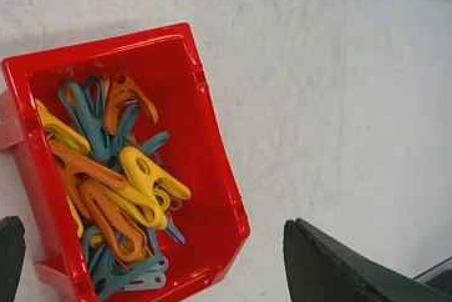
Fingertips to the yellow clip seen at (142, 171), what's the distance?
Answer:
17.6 cm, roughly.
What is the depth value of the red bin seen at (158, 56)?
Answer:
Roughly 31.2 cm from the viewpoint.
